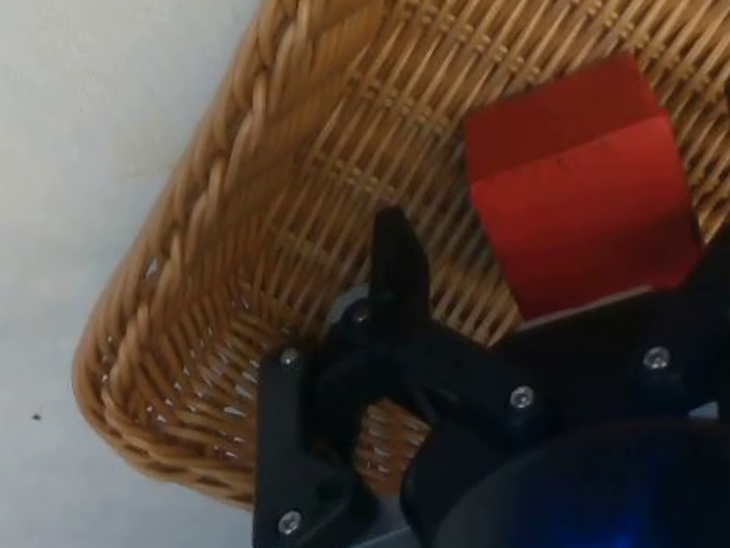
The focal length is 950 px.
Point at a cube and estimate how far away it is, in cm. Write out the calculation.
Position in the image: (581, 189)
Endpoints: (479, 217), (680, 159)
Size in pixels = sqrt((680 - 479)^2 + (217 - 159)^2) = 209 px
Physical size: about 4.9 cm
Depth = focal length * physical size / size in pixels = 950 * 4.9 / 209 = 22.3 cm
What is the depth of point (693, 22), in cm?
25.9
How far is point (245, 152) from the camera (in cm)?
22.4
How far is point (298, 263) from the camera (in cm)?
29.5
